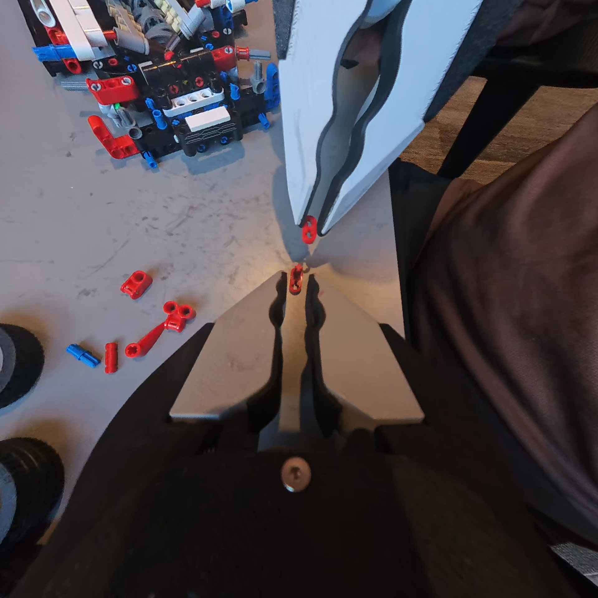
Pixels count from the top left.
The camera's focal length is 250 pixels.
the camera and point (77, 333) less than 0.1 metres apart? nope
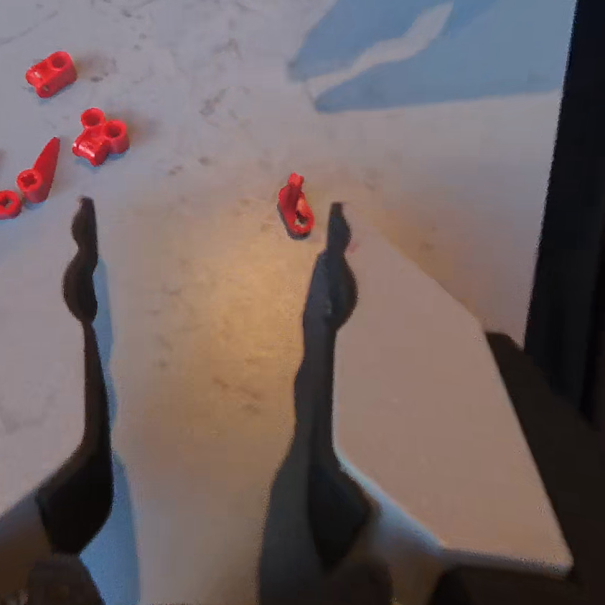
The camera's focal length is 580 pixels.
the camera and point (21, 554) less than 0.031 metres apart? nope
